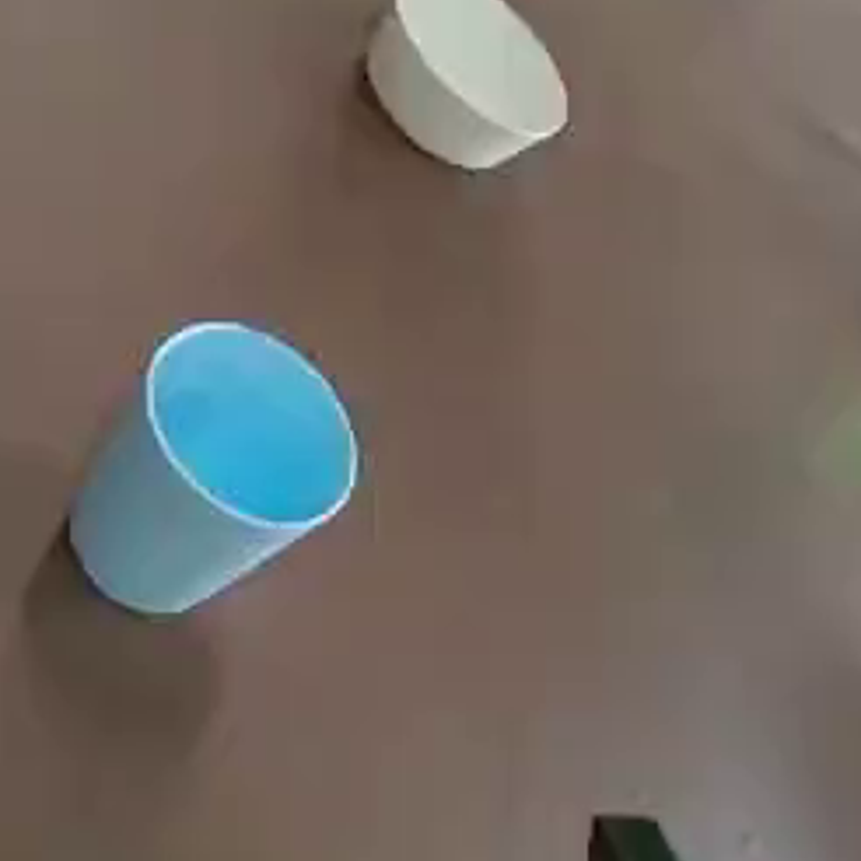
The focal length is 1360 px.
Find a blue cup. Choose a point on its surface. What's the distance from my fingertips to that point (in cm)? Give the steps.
Where the fingertips would meet: pixel (200, 834), depth ≈ 15.6 cm
Blue cup: pixel (232, 460), depth ≈ 46.6 cm
Forward = object depth - fingertip depth = 46.6 - 15.6 = 31.0 cm
Right of the fingertips ≈ -0.5 cm
Down from the fingertips ≈ -2.8 cm
Straight-line distance = sqrt(forward^2 + right^2 + down^2) = sqrt(31.0^2 + (-0.5)^2 + (-2.8)^2) = 31.1 cm
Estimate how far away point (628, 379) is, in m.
0.72
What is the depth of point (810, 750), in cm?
64.4
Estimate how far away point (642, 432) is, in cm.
70.7
